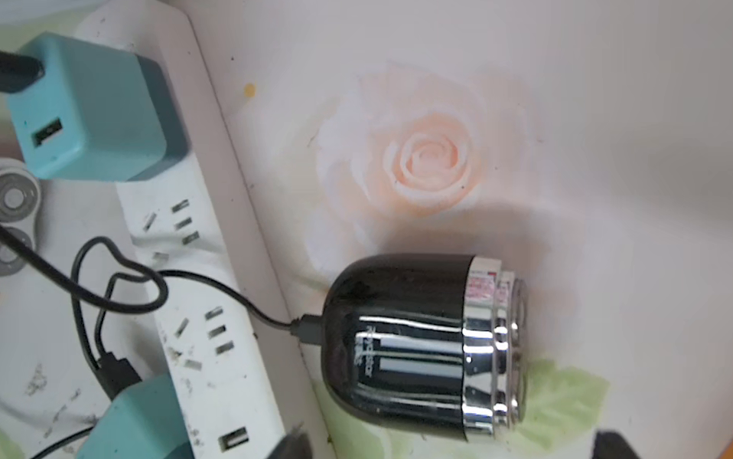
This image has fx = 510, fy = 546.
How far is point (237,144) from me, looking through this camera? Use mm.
239
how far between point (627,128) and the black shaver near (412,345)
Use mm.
103
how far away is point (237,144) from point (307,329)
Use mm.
86
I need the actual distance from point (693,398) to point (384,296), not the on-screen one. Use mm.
110
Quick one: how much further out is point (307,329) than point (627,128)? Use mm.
34
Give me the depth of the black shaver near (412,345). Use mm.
173
